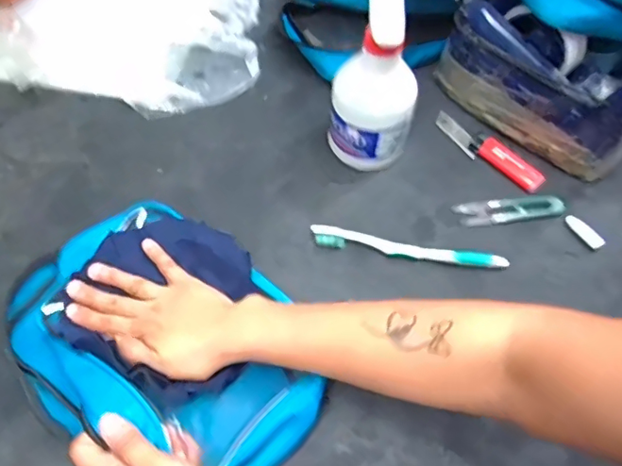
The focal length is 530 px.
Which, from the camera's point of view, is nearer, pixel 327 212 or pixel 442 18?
pixel 327 212

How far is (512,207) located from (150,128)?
389 mm

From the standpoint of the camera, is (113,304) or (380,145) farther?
(380,145)

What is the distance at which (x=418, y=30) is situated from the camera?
26.13 inches

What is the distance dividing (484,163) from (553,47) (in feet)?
0.41

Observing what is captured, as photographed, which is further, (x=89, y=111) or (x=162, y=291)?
(x=89, y=111)

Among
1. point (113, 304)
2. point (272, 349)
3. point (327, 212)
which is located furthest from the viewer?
point (327, 212)

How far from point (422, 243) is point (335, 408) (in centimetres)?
17.3

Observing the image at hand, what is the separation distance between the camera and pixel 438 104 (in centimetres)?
60.2

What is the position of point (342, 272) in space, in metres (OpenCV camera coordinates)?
(0.028, 0.036, 0.495)

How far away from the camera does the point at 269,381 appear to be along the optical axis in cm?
41.8

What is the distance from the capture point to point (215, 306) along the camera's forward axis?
422 millimetres

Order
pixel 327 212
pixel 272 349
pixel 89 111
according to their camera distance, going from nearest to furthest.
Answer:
pixel 272 349 → pixel 327 212 → pixel 89 111

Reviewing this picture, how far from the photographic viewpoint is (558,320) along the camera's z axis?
1.051 ft

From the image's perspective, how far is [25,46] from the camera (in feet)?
1.89

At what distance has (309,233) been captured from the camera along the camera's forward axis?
51.4 centimetres

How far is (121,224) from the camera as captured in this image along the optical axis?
48.5 cm

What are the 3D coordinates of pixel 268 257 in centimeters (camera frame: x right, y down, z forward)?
(-4.1, 2.3, 50.3)

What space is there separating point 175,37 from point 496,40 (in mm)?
352

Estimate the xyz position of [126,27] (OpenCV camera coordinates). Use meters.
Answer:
(-0.214, -0.238, 0.599)

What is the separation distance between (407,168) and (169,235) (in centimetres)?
24.9

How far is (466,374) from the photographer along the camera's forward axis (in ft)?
1.10

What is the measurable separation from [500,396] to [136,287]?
1.012ft
